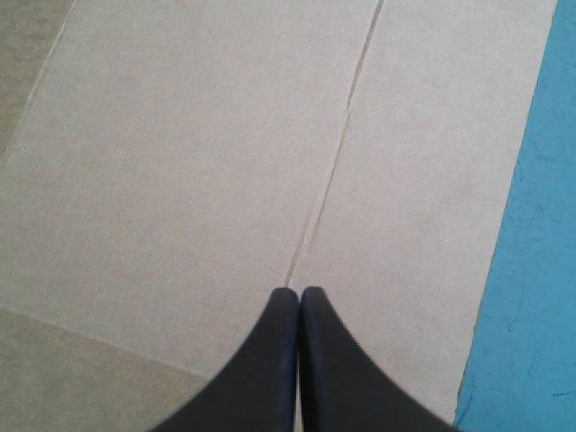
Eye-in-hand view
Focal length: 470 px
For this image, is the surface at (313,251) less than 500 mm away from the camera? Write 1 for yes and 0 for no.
1
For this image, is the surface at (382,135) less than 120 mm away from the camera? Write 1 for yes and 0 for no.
0
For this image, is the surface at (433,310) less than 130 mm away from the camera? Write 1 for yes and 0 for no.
0
